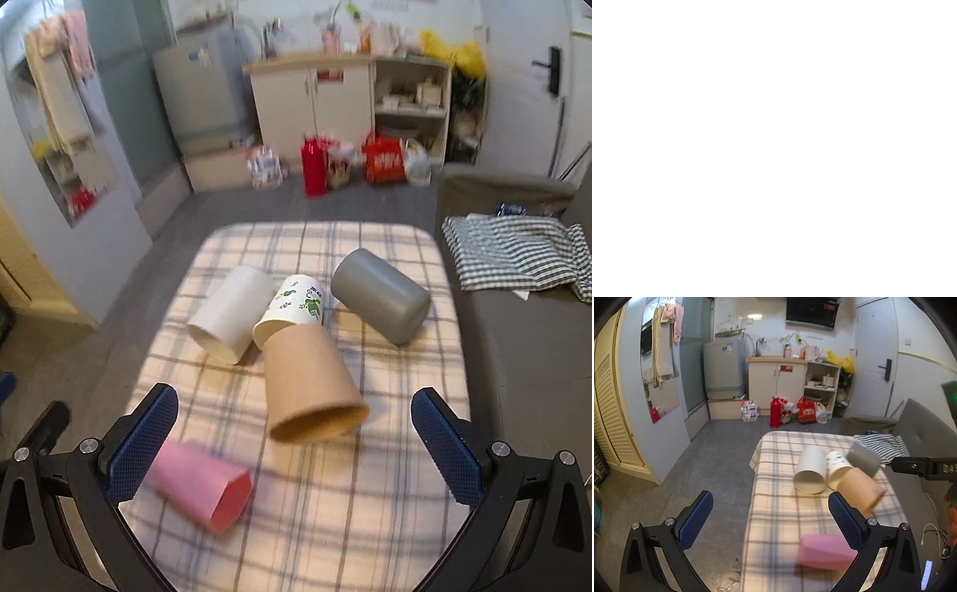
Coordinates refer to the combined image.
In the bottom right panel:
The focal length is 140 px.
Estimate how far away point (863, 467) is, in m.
0.310
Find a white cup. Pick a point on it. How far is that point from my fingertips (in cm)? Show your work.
Where the fingertips would meet: at (769, 488), depth ≈ 13.1 cm
White cup: at (810, 469), depth ≈ 25.9 cm
Forward = object depth - fingertip depth = 25.9 - 13.1 = 12.8 cm
Right of the fingertips ≈ 7.8 cm
Down from the fingertips ≈ -0.2 cm
Total distance = √(forward² + right² + down²) = √(12.8² + 7.8² + (-0.2)²) = 15.0 cm
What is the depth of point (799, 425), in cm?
169.3
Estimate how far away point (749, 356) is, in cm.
167.9
